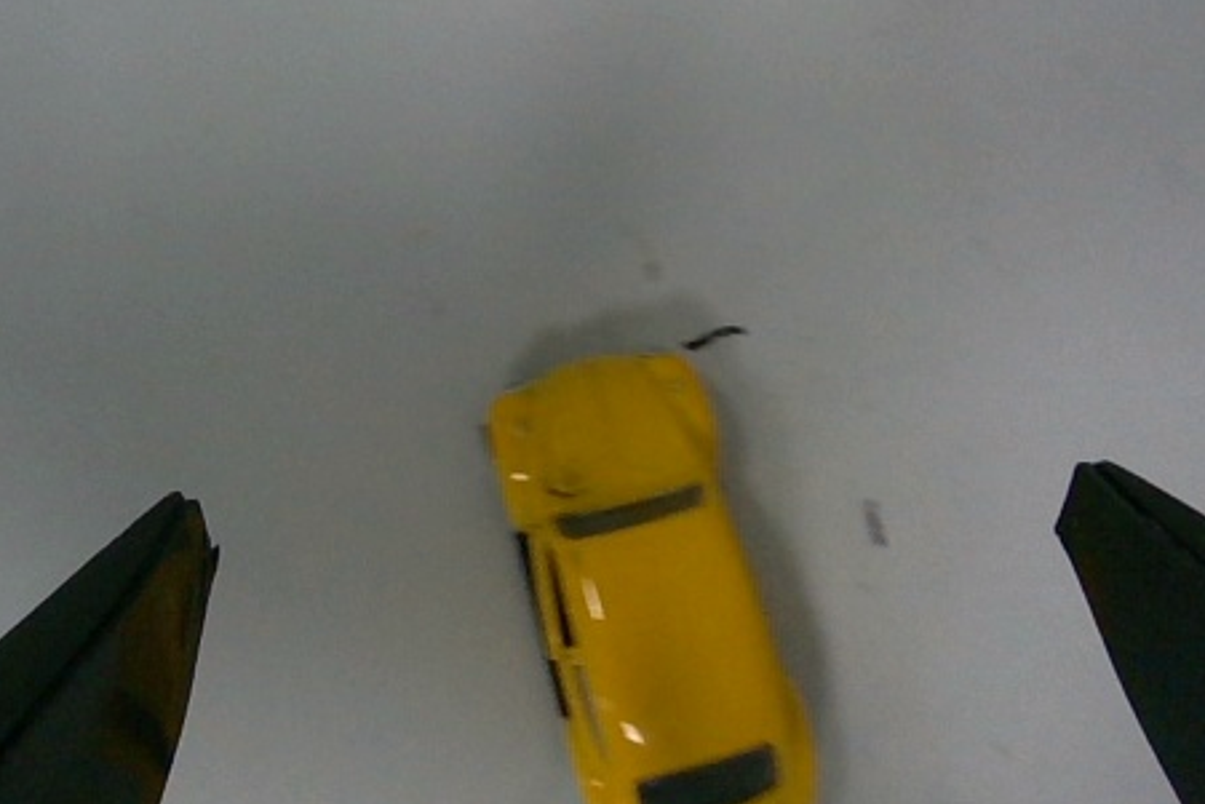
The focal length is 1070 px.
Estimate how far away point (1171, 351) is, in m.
0.246
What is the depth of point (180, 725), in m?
0.093
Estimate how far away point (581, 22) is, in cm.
27.9
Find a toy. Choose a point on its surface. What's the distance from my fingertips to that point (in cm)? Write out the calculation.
Where the fingertips would meet: at (589, 502), depth ≈ 10.0 cm
Toy: at (645, 613), depth ≈ 19.2 cm
Forward = object depth − fingertip depth = 19.2 − 10.0 = 9.2 cm
Right of the fingertips ≈ 1.7 cm
Down from the fingertips ≈ 4.1 cm
Straight-line distance = √(forward² + right² + down²) = √(9.2² + 1.7² + 4.1²) = 10.2 cm
